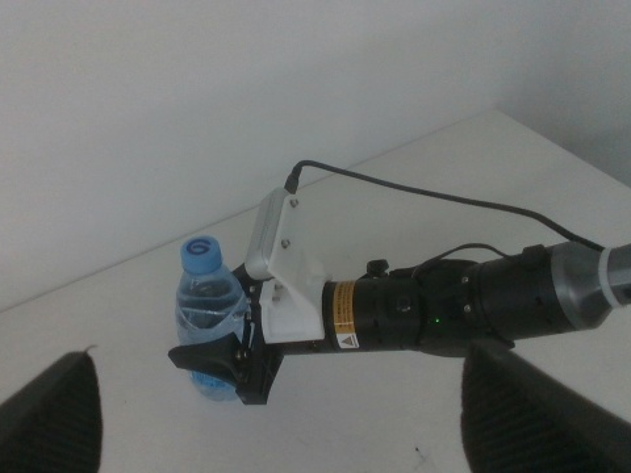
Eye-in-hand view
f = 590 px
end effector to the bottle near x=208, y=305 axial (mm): 318
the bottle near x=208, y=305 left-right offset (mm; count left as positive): +46
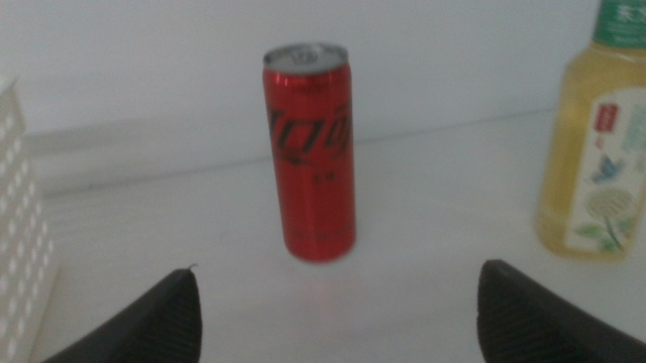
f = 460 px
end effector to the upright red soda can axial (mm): 167
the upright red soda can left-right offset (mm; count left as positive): +12
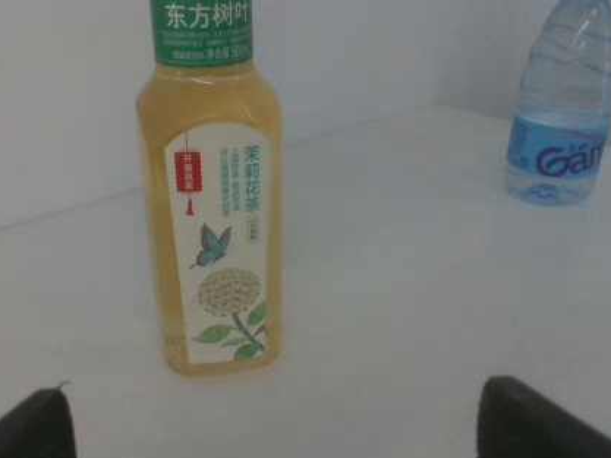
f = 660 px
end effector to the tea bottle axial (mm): 167
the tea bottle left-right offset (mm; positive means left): +21
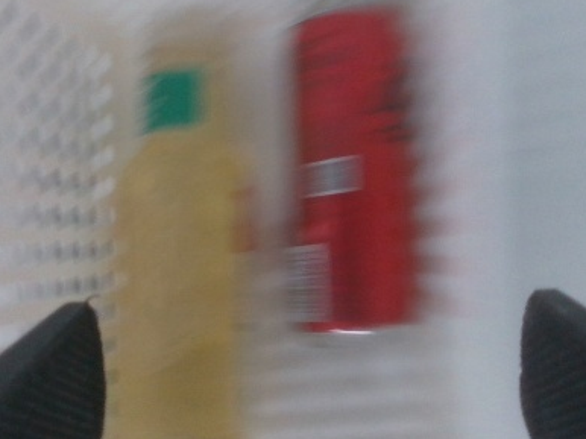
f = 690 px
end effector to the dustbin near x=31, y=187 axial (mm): 171
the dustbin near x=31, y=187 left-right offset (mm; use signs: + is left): +113
